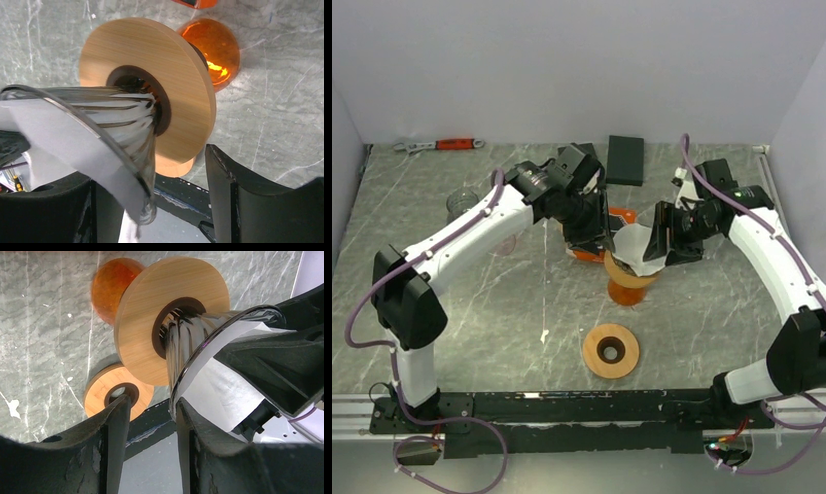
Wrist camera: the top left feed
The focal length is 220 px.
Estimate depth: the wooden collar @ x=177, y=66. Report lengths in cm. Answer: 13.7 cm
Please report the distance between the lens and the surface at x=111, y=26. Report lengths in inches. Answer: 5.9 in
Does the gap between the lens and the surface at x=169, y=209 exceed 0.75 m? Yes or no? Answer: no
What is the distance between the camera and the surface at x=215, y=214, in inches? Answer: 4.4 in
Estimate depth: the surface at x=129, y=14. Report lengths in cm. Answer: 30.1 cm
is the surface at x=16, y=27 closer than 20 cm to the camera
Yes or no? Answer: no
